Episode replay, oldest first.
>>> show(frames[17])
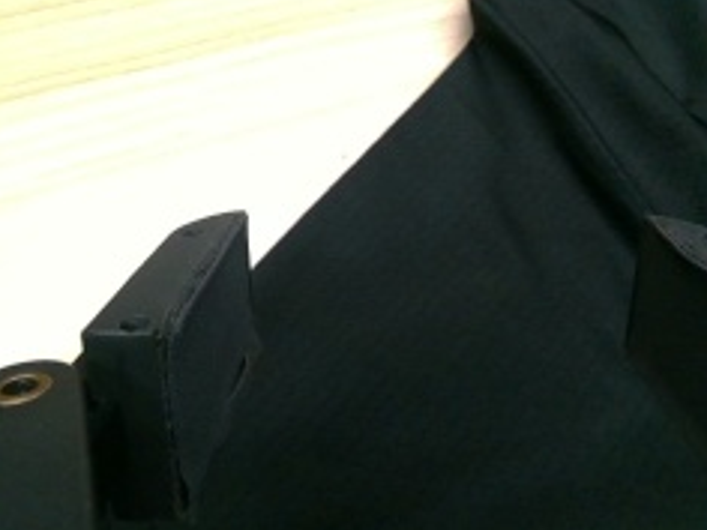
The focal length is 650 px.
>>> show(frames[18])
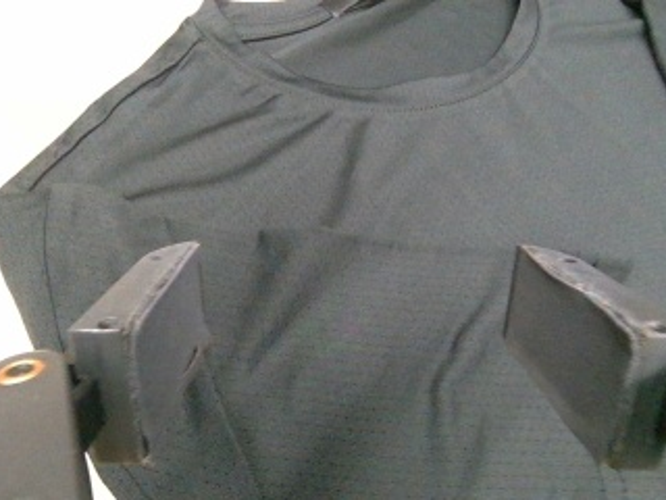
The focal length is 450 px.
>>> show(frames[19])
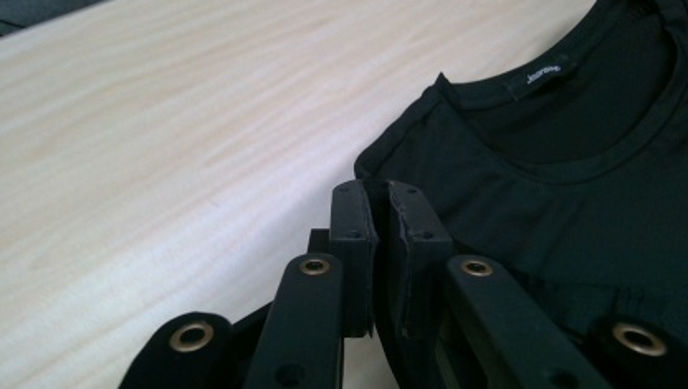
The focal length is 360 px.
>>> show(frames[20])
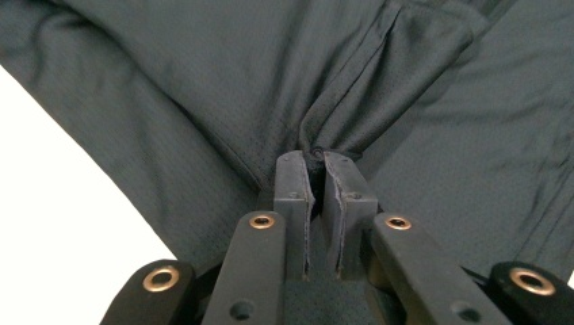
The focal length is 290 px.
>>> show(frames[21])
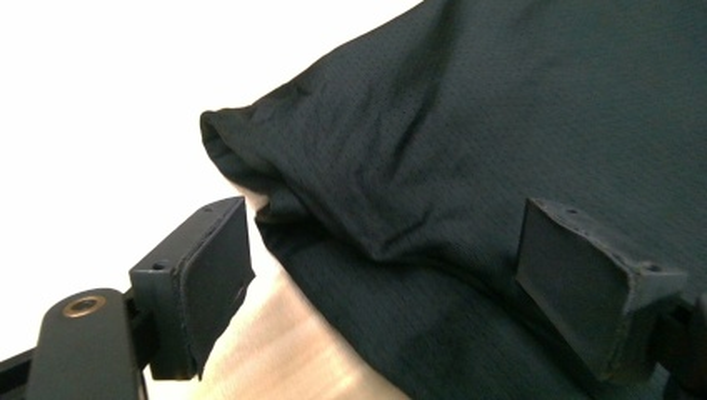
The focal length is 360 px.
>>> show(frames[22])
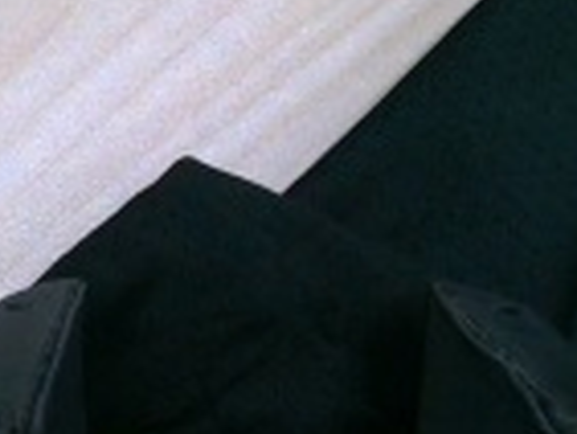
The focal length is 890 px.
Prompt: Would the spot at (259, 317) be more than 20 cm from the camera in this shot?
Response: no

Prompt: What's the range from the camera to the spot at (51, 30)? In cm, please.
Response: Maybe 14.1 cm.

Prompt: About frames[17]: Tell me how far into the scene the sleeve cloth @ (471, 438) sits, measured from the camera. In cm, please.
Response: It's about 12.8 cm away.

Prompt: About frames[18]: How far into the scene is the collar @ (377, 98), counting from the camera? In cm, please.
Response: Maybe 19.4 cm.

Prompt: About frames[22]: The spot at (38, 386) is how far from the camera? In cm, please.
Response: The spot at (38, 386) sits about 7.6 cm away.

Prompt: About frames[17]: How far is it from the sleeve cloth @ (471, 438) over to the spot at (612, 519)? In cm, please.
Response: About 3.0 cm.

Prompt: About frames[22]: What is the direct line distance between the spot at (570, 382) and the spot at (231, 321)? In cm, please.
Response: Estimated: 3.9 cm.

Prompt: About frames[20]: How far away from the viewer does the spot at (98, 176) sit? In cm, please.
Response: The spot at (98, 176) sits about 13.8 cm away.

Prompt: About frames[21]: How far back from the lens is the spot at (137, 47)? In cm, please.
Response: It's roughly 17.0 cm from the lens.

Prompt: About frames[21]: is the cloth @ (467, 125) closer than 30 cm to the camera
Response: yes

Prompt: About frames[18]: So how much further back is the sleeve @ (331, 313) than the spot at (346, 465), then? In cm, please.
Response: It's 2.1 cm farther away.

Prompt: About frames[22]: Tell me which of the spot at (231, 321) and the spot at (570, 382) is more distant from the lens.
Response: The spot at (231, 321), I'd say.

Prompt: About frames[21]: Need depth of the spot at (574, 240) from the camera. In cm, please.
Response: Looks like 7.6 cm.

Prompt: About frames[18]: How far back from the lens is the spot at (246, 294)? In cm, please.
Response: Its depth is about 14.6 cm.

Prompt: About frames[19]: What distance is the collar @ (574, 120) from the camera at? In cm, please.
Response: About 24.4 cm.

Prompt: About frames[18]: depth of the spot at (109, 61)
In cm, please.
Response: Close to 18.8 cm.

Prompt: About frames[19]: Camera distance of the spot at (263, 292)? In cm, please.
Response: Roughly 18.5 cm from the viewpoint.

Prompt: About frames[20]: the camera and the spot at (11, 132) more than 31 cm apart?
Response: no

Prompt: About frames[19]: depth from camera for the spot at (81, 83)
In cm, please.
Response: It's roughly 24.1 cm from the lens.

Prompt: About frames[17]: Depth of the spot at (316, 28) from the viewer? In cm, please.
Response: Somewhere near 17.8 cm.

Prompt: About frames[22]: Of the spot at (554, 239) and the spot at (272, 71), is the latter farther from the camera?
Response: yes

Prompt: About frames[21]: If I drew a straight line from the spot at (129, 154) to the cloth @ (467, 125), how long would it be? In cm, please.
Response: Around 13.4 cm, point to point.

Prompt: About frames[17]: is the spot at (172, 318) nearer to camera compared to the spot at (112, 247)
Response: yes

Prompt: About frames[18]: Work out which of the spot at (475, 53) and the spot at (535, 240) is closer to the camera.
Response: Closer: the spot at (535, 240)

